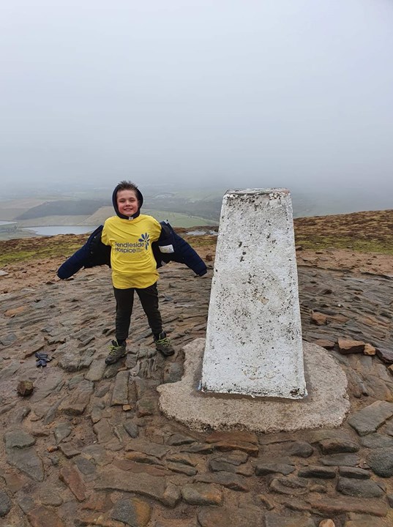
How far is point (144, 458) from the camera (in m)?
3.256
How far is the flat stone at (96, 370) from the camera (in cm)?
482.8
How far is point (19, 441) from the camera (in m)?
3.691
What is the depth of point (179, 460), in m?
3.219
